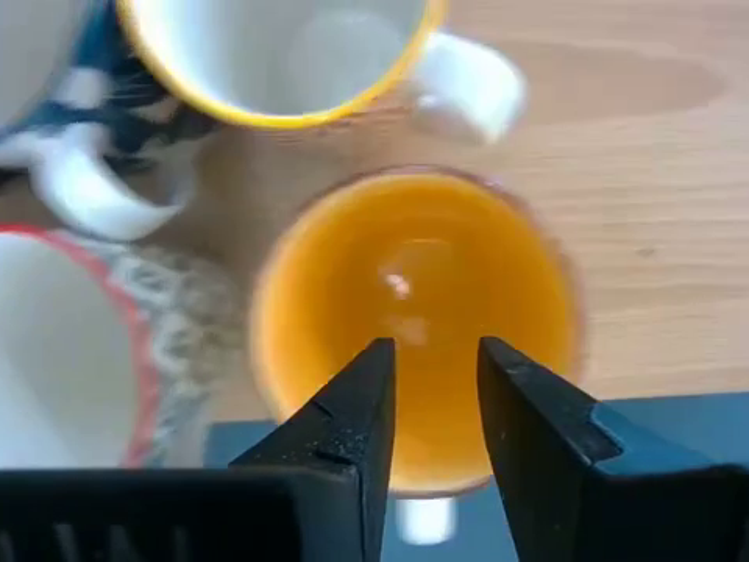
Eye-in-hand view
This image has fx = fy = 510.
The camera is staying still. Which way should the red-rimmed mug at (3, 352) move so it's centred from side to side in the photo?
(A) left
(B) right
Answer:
B
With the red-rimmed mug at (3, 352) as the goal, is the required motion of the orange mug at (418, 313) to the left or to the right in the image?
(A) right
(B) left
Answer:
B
